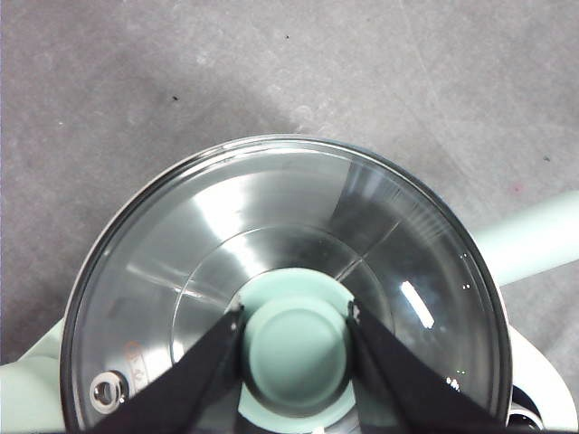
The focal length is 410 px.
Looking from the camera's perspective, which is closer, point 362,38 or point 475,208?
point 475,208

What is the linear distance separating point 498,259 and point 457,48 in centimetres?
22.7

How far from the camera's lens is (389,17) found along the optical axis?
34.5 cm

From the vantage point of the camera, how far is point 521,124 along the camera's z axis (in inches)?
12.94

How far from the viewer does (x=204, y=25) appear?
33.5 cm

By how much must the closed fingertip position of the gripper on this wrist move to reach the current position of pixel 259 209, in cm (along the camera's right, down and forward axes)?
(-1.6, -3.3, 4.5)

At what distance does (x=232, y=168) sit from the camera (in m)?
0.16

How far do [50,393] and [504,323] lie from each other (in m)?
0.20

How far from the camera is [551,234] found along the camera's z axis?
186mm

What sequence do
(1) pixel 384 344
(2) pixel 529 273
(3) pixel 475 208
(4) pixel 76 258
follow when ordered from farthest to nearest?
(3) pixel 475 208, (4) pixel 76 258, (2) pixel 529 273, (1) pixel 384 344

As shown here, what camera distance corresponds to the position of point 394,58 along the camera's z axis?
1.104 feet

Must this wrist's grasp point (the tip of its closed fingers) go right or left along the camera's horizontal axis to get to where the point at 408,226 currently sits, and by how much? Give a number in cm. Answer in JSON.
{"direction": "right", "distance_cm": 4.4}

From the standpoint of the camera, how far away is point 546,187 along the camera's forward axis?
31.8 cm

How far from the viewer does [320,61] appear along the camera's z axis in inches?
13.12

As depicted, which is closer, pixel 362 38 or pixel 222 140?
pixel 222 140

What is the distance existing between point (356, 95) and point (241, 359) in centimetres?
26.7

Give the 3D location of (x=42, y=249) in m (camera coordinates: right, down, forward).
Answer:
(-0.178, 0.022, 0.291)

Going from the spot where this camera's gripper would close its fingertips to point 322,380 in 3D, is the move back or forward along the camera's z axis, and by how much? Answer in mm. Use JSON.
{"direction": "back", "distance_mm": 23}

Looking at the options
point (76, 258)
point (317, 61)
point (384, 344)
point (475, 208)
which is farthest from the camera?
point (317, 61)

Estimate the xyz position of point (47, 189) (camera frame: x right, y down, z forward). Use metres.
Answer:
(-0.181, -0.020, 0.300)

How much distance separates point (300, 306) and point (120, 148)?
0.26 m

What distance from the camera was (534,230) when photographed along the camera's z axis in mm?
186

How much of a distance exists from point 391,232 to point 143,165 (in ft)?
0.70

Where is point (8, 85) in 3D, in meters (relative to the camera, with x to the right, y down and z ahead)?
(-0.221, -0.102, 0.316)

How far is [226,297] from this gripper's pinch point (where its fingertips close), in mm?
55

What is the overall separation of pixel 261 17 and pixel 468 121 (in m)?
0.19
